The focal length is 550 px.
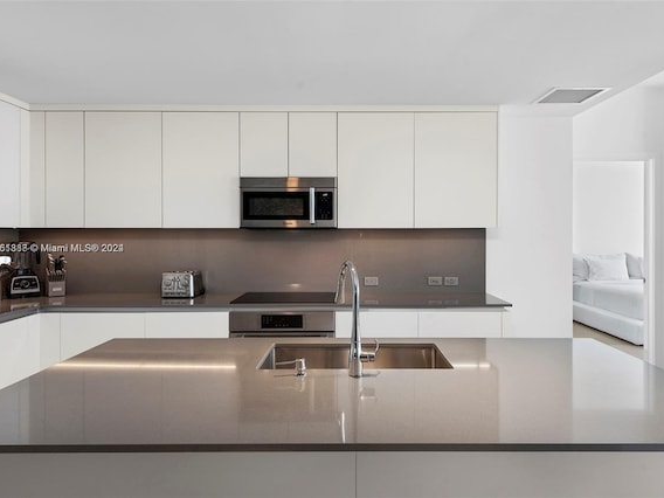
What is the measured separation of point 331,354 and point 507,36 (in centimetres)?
166

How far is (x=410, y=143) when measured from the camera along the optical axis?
12.7 ft

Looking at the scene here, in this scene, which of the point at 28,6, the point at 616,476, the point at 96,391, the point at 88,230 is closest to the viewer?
the point at 616,476

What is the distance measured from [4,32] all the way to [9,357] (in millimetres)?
1841

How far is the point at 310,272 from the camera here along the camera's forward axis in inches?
167

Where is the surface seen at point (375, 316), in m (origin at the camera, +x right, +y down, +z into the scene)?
(0.29, 0.44, 3.57)

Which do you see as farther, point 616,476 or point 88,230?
point 88,230

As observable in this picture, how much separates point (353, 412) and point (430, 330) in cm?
225

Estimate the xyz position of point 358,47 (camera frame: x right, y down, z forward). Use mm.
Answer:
(128, -980, 2673)

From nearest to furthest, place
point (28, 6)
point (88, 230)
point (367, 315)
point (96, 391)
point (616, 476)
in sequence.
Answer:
point (616, 476)
point (96, 391)
point (28, 6)
point (367, 315)
point (88, 230)

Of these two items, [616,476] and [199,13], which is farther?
[199,13]

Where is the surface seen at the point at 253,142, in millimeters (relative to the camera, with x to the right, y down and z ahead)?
(-553, -752, 3889)

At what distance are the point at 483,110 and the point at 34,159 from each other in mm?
3173

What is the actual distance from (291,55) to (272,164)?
1.16 meters

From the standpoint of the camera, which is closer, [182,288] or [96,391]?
[96,391]

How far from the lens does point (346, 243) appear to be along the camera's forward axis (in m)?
4.21

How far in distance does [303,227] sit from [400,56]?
1469mm

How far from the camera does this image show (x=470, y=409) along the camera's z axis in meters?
1.42

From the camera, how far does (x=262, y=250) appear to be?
167 inches

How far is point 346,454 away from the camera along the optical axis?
50.2 inches

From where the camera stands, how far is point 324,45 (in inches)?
104

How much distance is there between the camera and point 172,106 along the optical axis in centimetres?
388

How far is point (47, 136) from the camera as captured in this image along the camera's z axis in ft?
12.9
